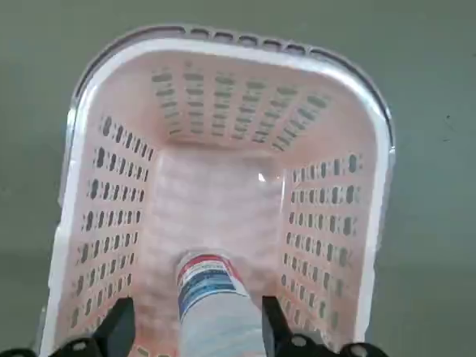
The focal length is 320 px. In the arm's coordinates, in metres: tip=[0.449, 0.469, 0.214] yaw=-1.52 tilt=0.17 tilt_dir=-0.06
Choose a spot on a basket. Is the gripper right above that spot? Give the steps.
Basket: pixel (242, 144)
Going straight down, the gripper lands at: (206, 265)
Error right in the picture ≈ 0.039 m
Error up in the picture ≈ 0.121 m
Picture right, in the arm's axes = (cos(yaw), sin(yaw)) = (cos(-1.52), sin(-1.52)) = (0.051, -0.999)
Picture up, in the arm's axes = (-sin(yaw), cos(yaw)) = (0.999, 0.051)
Move = error right × picture right + error up × picture up = 0.039 × (0.051, -0.999) + 0.121 × (0.999, 0.051) = (0.123, -0.033) m
Goal = tip + move = (0.449, 0.469) + (0.123, -0.033) = (0.572, 0.436) m
Distance to move = √(0.123² + (-0.033)²) = 0.127 m
Lined up (within 0.02 m)? 0.127 ≥ 0.02, so no
